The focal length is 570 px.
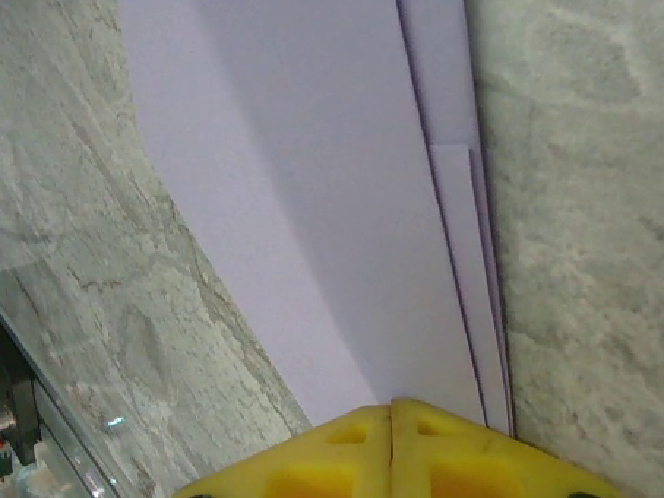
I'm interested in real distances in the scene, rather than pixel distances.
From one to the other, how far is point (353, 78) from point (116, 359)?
156mm

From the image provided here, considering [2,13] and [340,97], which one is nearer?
[340,97]

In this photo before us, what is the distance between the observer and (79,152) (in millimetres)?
176

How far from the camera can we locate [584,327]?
66mm

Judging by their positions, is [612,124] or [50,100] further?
[50,100]

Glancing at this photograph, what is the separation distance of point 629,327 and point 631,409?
0.034 feet

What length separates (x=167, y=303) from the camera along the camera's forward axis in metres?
0.16

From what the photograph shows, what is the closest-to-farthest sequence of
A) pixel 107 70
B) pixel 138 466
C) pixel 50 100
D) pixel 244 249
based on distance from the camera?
pixel 244 249
pixel 107 70
pixel 50 100
pixel 138 466

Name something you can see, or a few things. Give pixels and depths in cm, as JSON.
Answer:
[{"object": "stacked paper", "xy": [281, 127], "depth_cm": 9.3}]

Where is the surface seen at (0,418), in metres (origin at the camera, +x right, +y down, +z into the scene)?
(-0.178, 0.091, 0.330)

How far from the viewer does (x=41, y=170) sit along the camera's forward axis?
208 millimetres

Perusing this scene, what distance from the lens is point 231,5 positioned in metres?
0.09

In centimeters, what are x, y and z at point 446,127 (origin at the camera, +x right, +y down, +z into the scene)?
(1.4, -1.5, 6.9)

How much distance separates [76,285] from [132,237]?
63 millimetres

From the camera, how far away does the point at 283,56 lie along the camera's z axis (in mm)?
87

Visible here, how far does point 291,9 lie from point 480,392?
0.06 m

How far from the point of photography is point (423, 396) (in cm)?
8.5

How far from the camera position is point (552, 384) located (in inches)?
2.83
